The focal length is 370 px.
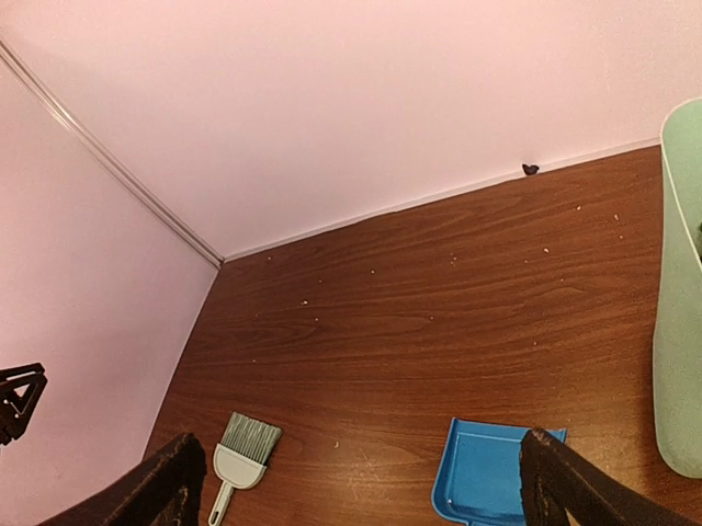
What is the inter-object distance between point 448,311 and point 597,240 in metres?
0.226

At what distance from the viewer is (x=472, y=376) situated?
41.1 centimetres

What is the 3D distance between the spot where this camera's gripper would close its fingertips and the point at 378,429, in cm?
37.2

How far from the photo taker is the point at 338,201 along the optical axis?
0.740 metres

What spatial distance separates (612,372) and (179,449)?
398 mm

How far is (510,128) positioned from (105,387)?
3.051 ft

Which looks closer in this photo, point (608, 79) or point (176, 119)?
point (608, 79)

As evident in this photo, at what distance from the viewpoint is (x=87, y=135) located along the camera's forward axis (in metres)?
0.700

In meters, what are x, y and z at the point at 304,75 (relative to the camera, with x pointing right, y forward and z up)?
(-0.083, 0.538, 0.295)

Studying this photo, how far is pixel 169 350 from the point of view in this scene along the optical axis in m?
0.814

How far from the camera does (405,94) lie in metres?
0.532

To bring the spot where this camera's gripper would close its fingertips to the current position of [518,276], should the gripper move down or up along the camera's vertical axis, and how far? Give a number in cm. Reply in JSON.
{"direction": "up", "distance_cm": 3.4}

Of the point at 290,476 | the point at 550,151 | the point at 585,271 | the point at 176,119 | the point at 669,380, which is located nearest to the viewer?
the point at 669,380

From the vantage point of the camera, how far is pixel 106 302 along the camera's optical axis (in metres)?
0.702

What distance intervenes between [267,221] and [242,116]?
27.5 cm

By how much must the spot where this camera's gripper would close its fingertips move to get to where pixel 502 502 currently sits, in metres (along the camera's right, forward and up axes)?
(0.144, 0.204, -0.186)

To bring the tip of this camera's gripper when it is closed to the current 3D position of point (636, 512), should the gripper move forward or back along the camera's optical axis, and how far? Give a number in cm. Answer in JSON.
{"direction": "back", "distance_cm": 4.6}

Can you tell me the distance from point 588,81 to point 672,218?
0.406 m

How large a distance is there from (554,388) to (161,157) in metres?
0.843

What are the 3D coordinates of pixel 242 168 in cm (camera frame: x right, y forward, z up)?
(-23.2, 72.2, 18.9)

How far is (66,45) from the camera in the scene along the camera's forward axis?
1.678 feet

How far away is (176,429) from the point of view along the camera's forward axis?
635mm

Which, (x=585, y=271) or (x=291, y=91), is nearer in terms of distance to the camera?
(x=585, y=271)

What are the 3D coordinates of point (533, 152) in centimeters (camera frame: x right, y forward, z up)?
(29.4, 55.4, 18.0)

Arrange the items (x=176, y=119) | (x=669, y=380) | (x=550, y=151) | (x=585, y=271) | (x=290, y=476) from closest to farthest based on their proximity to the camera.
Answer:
(x=669, y=380) < (x=585, y=271) < (x=290, y=476) < (x=550, y=151) < (x=176, y=119)

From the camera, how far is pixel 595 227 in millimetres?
430

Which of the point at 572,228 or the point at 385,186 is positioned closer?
the point at 572,228
